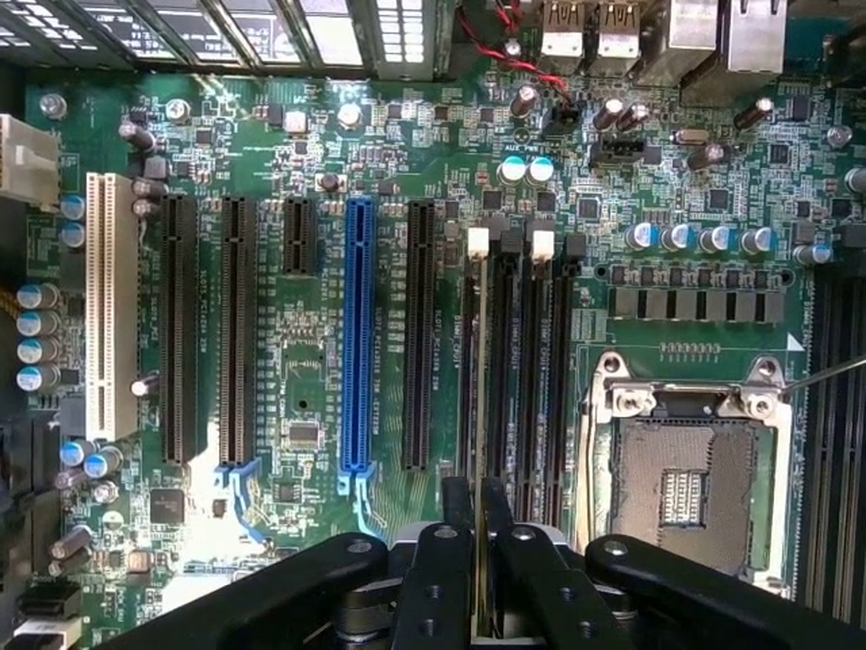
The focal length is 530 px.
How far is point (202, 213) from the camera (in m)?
0.182
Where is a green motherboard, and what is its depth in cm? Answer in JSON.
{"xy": [311, 339], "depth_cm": 18.5}
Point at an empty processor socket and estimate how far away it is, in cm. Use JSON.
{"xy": [692, 475], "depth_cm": 18.8}
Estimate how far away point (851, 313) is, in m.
0.183
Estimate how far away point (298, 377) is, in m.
0.185
